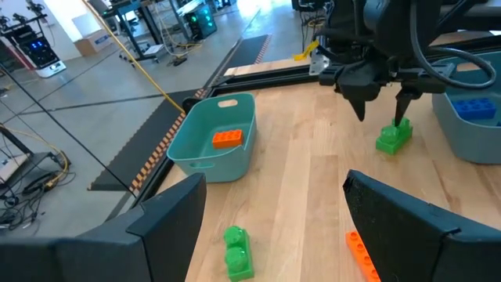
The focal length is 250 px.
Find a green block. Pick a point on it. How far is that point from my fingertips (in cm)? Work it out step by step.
Where the fingertips would meet: at (276, 187), depth ≈ 11.0 cm
Green block: at (239, 257), depth ≈ 32.0 cm
Forward = object depth - fingertip depth = 32.0 - 11.0 = 21.0 cm
Right of the fingertips ≈ -2.7 cm
Down from the fingertips ≈ 12.5 cm
Total distance = sqrt(forward^2 + right^2 + down^2) = sqrt(21.0^2 + (-2.7)^2 + 12.5^2) = 24.6 cm
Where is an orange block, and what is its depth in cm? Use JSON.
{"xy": [361, 258], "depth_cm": 29.6}
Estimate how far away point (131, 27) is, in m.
4.965
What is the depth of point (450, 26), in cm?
53.7
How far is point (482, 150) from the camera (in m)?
0.344
